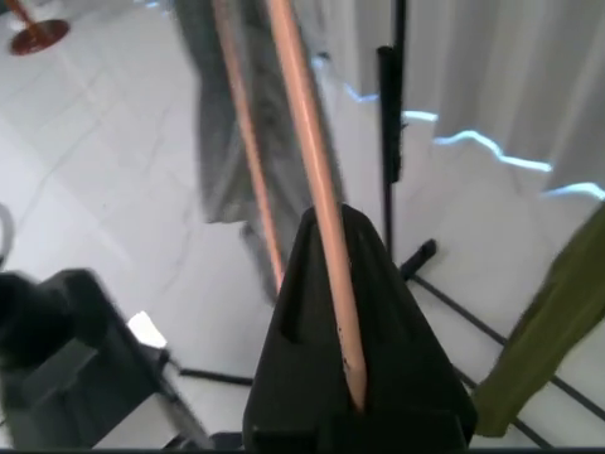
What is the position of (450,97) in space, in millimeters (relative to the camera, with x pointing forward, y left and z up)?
(1378, -505, 439)

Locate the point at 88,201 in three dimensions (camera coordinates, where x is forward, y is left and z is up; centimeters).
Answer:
(159.2, 84.4, 10.2)

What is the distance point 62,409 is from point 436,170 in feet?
4.29

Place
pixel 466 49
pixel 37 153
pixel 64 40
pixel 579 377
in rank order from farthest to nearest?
pixel 64 40, pixel 37 153, pixel 466 49, pixel 579 377

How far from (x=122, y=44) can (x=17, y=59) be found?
723 millimetres

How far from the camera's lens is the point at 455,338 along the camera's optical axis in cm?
107.3

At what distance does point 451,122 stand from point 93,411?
55.15 inches

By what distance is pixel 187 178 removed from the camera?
5.231ft

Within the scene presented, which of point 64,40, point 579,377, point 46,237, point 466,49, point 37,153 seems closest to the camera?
point 579,377

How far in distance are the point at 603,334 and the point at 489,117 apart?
0.74m

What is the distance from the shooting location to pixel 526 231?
1.23 meters

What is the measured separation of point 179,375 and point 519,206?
114.9 centimetres

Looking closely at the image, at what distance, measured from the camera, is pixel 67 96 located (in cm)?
209.7

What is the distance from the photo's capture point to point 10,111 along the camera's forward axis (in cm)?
209.9

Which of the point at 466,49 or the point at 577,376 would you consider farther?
the point at 466,49

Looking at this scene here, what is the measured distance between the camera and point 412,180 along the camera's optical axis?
1423mm

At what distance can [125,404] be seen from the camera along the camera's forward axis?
0.39 metres

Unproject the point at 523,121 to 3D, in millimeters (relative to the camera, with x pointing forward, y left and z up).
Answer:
(1253, -688, 326)

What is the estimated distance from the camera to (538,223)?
1234mm

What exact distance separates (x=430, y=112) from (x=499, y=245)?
23.72 inches

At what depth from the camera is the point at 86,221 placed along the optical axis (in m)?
1.53

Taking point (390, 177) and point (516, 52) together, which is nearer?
point (390, 177)

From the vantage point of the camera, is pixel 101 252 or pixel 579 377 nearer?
pixel 579 377
